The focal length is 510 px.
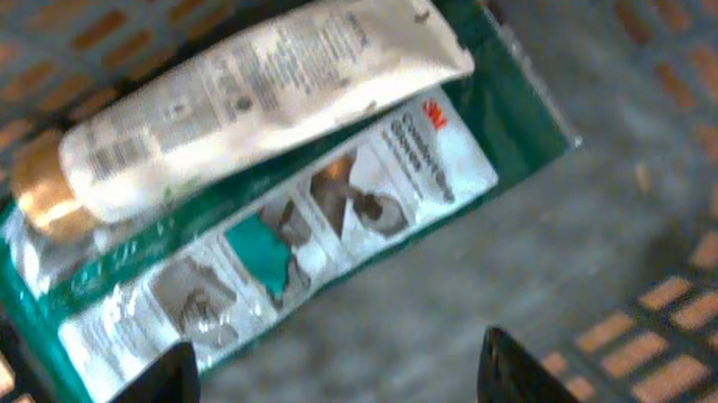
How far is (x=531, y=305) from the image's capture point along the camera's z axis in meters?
0.274

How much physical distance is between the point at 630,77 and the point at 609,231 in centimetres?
7.9

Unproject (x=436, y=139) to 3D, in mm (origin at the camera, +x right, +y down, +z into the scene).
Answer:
(39, -32, 259)

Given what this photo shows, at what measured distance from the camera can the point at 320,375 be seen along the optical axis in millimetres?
279

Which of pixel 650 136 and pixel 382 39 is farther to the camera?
pixel 650 136

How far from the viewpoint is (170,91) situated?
224 millimetres

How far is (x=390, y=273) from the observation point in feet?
0.894

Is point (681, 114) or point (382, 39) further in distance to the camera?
point (681, 114)

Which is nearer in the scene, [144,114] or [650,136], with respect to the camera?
[144,114]

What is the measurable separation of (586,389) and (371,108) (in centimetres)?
15.4

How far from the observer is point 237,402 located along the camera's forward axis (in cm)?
28.2

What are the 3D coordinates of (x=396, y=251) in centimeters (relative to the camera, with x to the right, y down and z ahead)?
(1.9, 2.6, 27.1)

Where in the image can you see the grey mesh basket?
[700, 78]

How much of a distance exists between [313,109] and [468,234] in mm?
106

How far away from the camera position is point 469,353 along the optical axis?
0.904 ft

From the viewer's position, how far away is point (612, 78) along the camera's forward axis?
261mm

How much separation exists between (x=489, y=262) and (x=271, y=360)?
0.129 m

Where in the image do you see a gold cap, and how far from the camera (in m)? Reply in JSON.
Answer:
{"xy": [50, 189], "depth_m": 0.218}

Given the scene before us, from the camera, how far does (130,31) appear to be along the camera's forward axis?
210mm
